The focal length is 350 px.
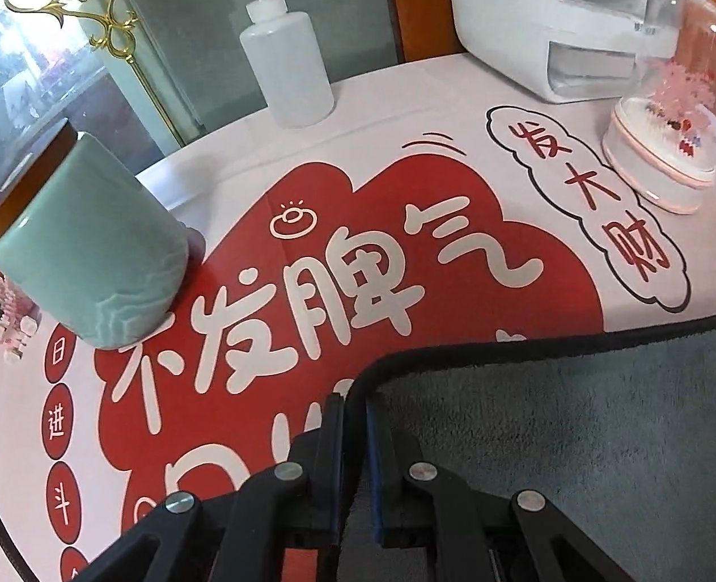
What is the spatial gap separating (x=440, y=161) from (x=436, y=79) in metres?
0.147

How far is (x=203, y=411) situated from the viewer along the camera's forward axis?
17.4 centimetres

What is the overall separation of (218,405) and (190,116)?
14.28 inches

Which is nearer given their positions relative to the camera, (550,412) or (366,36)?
(550,412)

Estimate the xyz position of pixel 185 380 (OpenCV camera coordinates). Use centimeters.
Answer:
(-10.4, 5.3, 18.6)

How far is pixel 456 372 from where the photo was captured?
14.3cm

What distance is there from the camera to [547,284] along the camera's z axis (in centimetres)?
17.7

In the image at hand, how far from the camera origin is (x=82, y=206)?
0.136 metres

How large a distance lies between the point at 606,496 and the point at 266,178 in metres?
0.305

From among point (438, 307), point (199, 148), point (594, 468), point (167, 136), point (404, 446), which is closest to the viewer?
point (404, 446)

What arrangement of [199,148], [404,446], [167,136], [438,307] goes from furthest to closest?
[167,136] > [199,148] > [438,307] > [404,446]

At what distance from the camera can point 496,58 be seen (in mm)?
274

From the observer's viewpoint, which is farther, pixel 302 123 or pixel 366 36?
pixel 366 36

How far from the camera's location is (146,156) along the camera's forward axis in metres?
0.368

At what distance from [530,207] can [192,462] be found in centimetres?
25.8

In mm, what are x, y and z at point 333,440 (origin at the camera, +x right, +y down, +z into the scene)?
(-7, 40, 88)

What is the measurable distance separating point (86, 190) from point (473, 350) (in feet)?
0.685

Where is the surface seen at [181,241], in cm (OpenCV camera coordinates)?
(-12.2, -3.6, 21.9)

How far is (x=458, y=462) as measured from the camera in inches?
5.01

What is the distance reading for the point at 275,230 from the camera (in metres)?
0.234

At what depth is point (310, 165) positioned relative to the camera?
26.4 centimetres

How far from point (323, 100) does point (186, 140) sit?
8.28 inches
